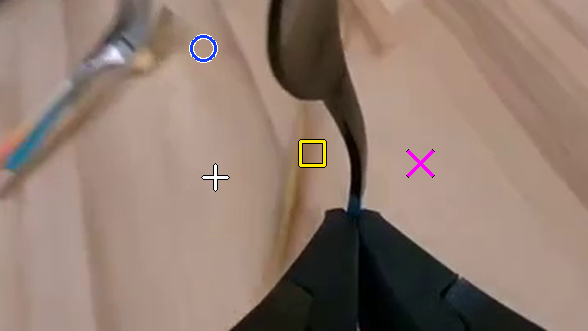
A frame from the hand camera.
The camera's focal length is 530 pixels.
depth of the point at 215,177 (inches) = 12.4
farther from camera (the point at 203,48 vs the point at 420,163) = point at 203,48
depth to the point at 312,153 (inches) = 11.6
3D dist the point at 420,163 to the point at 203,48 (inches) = 7.3
